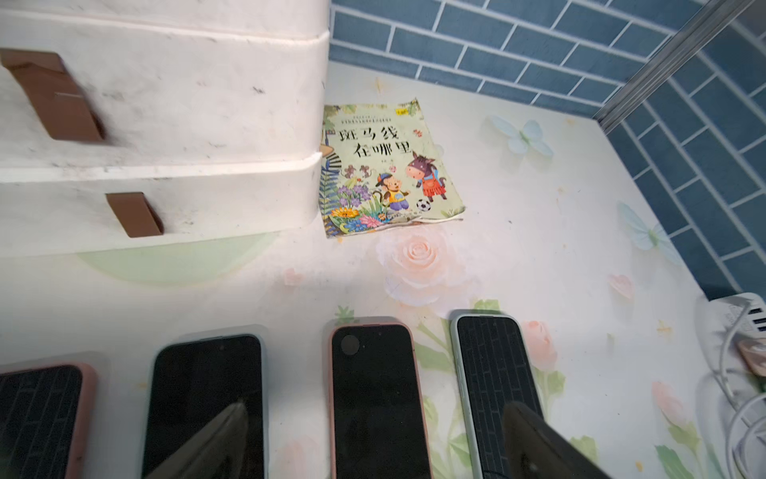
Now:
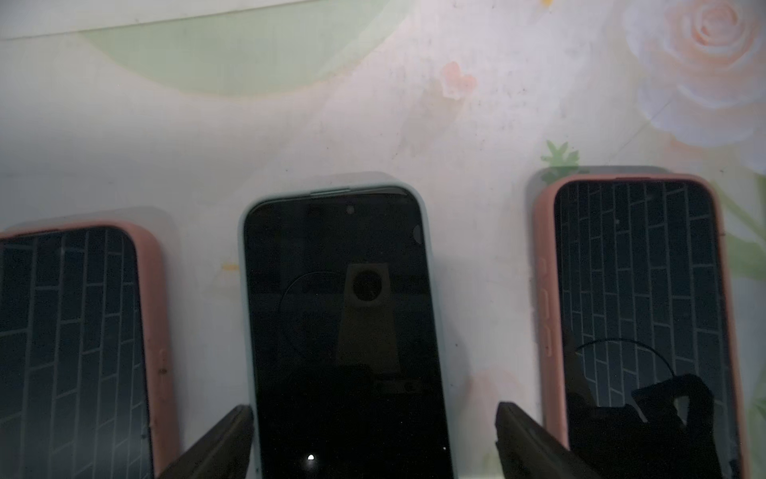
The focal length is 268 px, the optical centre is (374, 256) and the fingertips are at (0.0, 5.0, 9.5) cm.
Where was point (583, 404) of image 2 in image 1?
[344, 456]
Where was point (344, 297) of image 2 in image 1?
[211, 398]
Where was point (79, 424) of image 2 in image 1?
out of view
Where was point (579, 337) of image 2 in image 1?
[343, 412]
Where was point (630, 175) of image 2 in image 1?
[370, 323]
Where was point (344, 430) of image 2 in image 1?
out of view
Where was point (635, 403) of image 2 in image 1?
[374, 452]
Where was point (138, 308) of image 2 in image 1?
[75, 415]
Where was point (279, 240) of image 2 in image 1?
[176, 367]
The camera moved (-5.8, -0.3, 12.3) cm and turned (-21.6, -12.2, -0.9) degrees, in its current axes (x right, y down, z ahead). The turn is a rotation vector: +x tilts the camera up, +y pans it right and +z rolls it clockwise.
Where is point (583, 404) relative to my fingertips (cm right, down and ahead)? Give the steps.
Same point in image 1: (344, 456)
Lens distortion: small
Without the rotation = (344, 456) rotated by (21.6, 12.2, 0.9) degrees = (400, 328)
Disparity in x = 400 - 583 = -183 px
Pixels from centre = 400 - 374 = 26 px
Depth = (focal length · move right - pixels from centre · move ahead) / disparity = (268 · (-5.8) - 26 · 12.3) / (-183) = (-1554.4 - 319.8) / (-183) = -1874.2 / (-183) = 10.2 cm
Right of the camera ≈ 8.0 cm
Down from the camera ≈ 5.2 cm
Offset = (right, down, depth) - fingertips = (8.0, 5.2, 10.2) - (0.0, 5.0, 9.5) = (8.0, 0.2, 0.7) cm
Would the fingertips close on that exact spot? no
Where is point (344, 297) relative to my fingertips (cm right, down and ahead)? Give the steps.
Same point in image 1: (211, 398)
Lens distortion: small
Without the rotation = (211, 398) rotated by (21.6, 12.2, 0.9) degrees = (293, 277)
Disparity in x = 293 - 344 = -51 px
Pixels from centre = 293 - 374 = -81 px
Depth = (focal length · move right - pixels from centre · move ahead) / disparity = (268 · (-5.8) - (-81) · 12.3) / (-51) = (-1554.4 - (-996.3)) / (-51) = -558.1 / (-51) = 10.9 cm
Right of the camera = (x - centre x) · depth / focal length = (344 - 374) · 10.9 / 268 = -1.2 cm
Down from the camera = (y - centre y) · depth / focal length = (297 - 256) · 10.9 / 268 = 1.7 cm
Offset = (right, down, depth) - fingertips = (-1.2, 1.7, 10.9) - (0.0, 5.0, 9.5) = (-1.2, -3.3, 1.4) cm
Would the fingertips close on that exact spot? no
